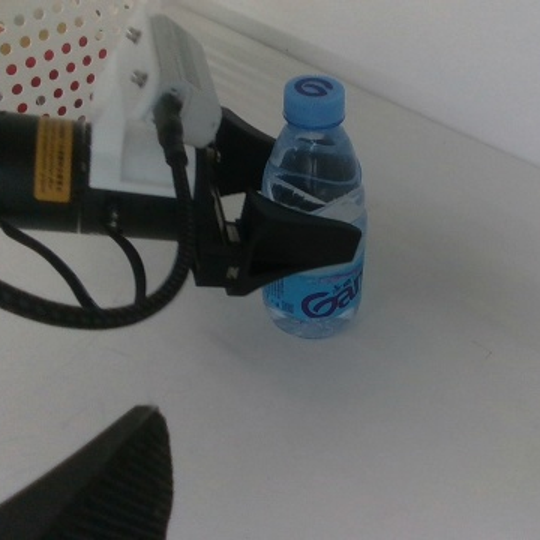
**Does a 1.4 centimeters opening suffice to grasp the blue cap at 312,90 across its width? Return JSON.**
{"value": false}

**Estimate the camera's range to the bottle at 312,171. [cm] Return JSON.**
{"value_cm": 35.6}

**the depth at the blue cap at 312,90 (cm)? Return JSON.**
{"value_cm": 34.1}

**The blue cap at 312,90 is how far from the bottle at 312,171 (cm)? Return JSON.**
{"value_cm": 4.1}

